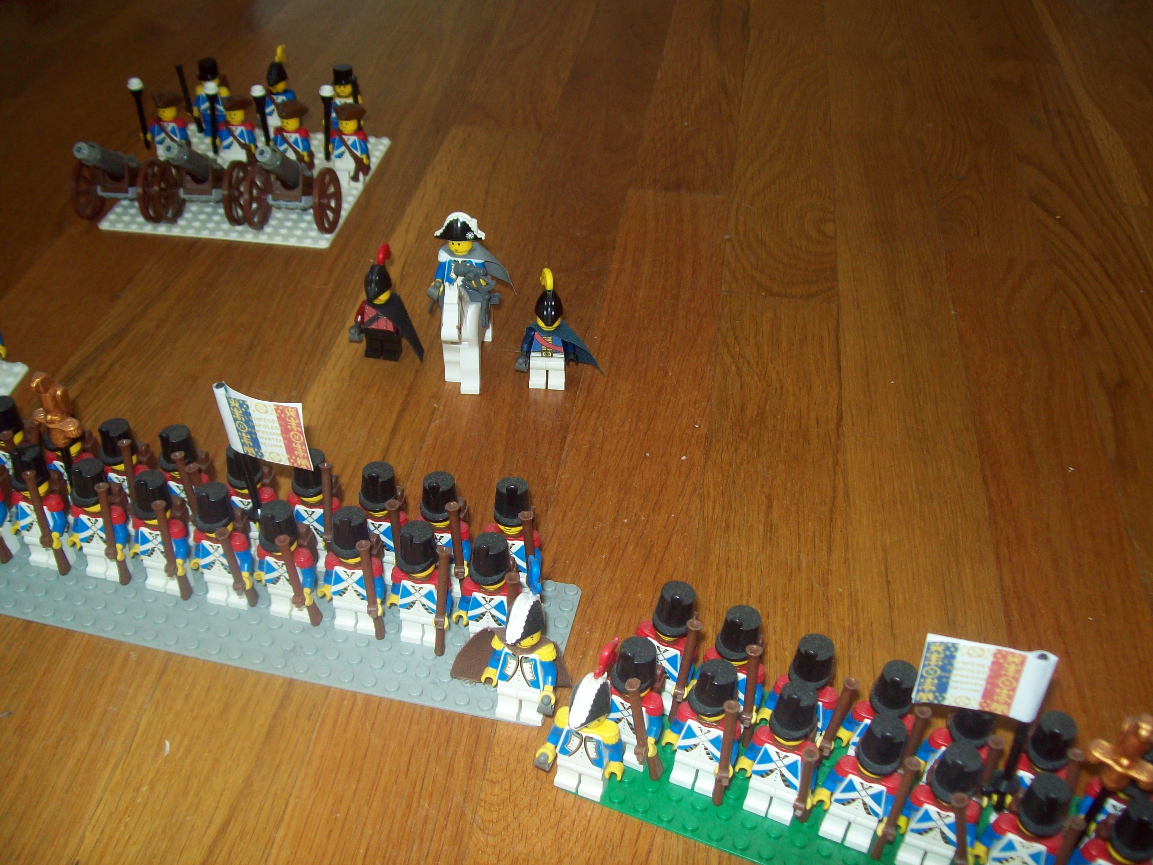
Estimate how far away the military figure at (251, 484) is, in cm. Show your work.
Opposite edges: (250, 456), (253, 523)
Physical size ≈ 2.4 cm
Size in the image = sqrt((253 - 250)^2 + (523 - 456)^2) = 67 px
Focal length ≈ 1200 px
Depth = focal length * physical size / size in the image = 1200 * 2.4 / 67 = 43.0 cm
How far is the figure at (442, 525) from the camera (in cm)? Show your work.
Opposite edges: (436, 471), (457, 599)
Physical size ≈ 4.5 cm
Size in the image = sqrt((457 - 436)^2 + (599 - 471)^2) = 130 px
Depth = focal length * physical size / size in the image = 1200 * 4.5 / 130 = 41.5 cm
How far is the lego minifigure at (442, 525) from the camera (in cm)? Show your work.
Opposite edges: (434, 471), (457, 602)
Physical size ≈ 4.6 cm
Size in the image = sqrt((457 - 434)^2 + (602 - 471)^2) = 133 px
Depth = focal length * physical size / size in the image = 1200 * 4.6 / 133 = 41.5 cm
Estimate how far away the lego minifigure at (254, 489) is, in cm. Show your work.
Opposite edges: (250, 455), (253, 522)
Physical size ≈ 2.4 cm
Size in the image = sqrt((253 - 250)^2 + (522 - 455)^2) = 67 px
Depth = focal length * physical size / size in the image = 1200 * 2.4 / 67 = 43.0 cm
